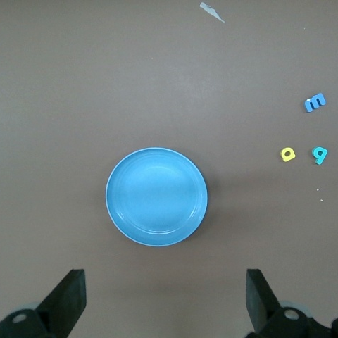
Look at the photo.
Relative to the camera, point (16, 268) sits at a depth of sixty centimetres.
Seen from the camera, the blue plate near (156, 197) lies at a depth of fifty-five centimetres.
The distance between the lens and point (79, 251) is fifty-eight centimetres.
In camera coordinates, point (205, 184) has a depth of fifty-four centimetres.
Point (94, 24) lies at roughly fifty-one centimetres from the camera.
